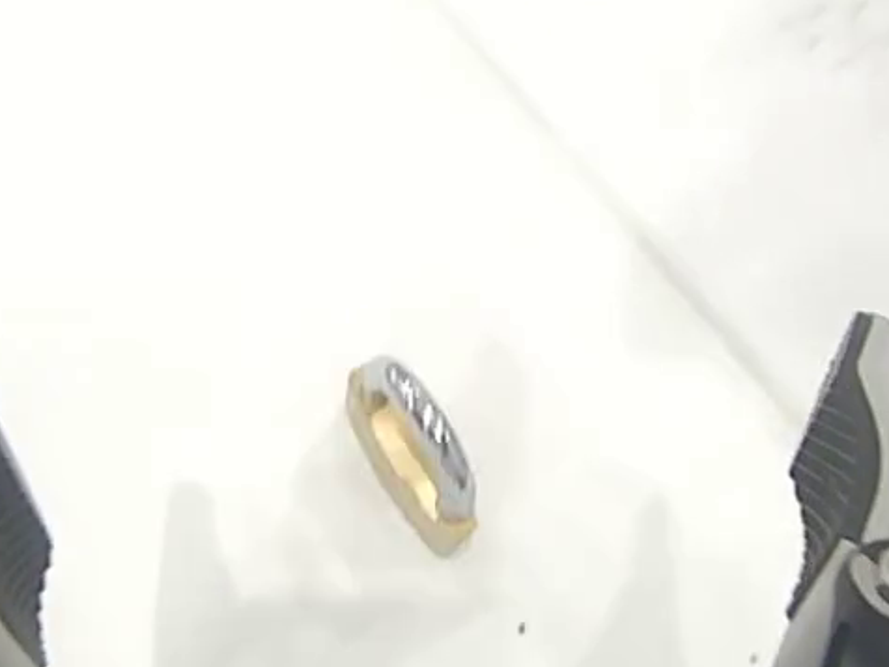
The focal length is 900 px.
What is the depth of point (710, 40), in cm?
28.7
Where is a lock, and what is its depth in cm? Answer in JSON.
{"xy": [413, 451], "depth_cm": 21.0}
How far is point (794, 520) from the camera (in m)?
0.235
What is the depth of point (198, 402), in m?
0.235
